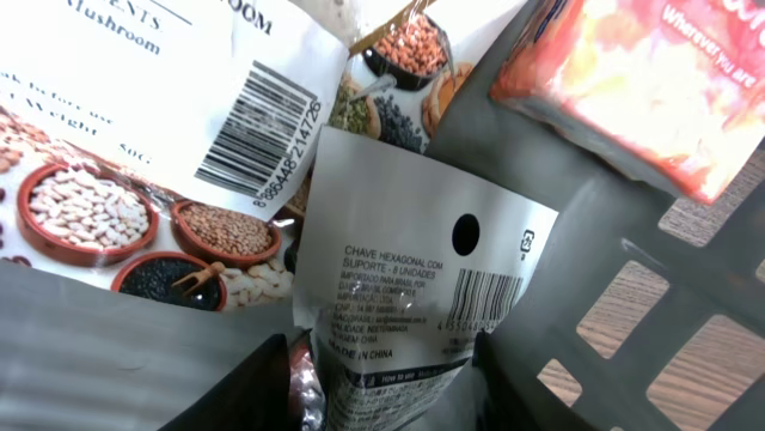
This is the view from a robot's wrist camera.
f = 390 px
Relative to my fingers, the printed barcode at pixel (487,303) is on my right.
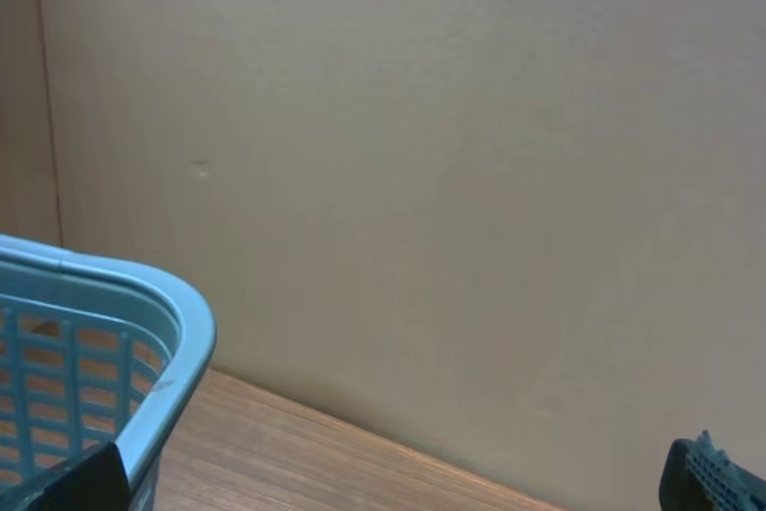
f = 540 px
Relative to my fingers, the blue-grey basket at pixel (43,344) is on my left.
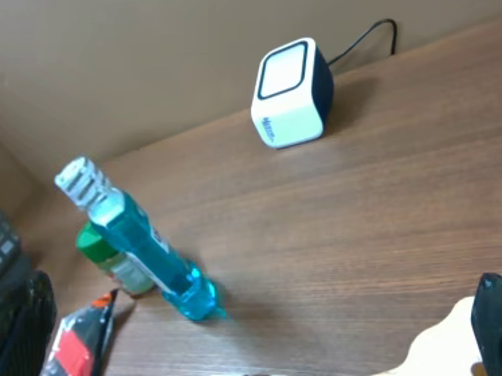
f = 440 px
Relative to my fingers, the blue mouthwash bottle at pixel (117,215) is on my left.
